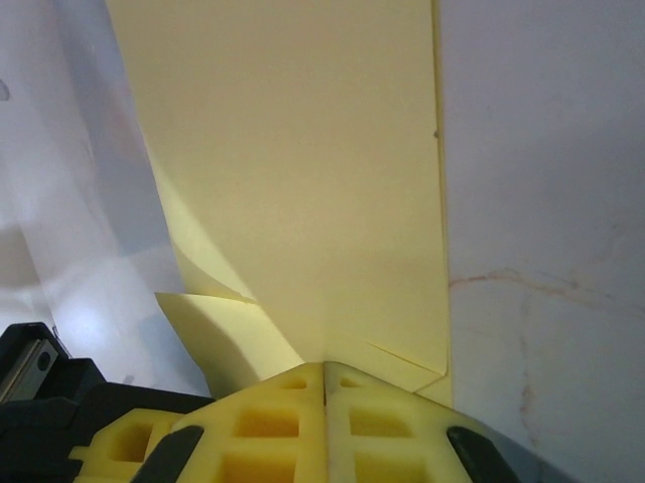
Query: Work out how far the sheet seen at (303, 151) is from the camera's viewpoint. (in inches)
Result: approximately 3.0 in
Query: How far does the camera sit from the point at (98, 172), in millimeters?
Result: approximately 198 mm
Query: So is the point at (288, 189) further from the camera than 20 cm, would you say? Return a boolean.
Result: false
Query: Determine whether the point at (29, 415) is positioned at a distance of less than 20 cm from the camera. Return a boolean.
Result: true
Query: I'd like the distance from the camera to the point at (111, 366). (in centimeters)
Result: approximately 33.3 cm
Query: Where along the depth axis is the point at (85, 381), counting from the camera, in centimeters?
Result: approximately 14.4 cm
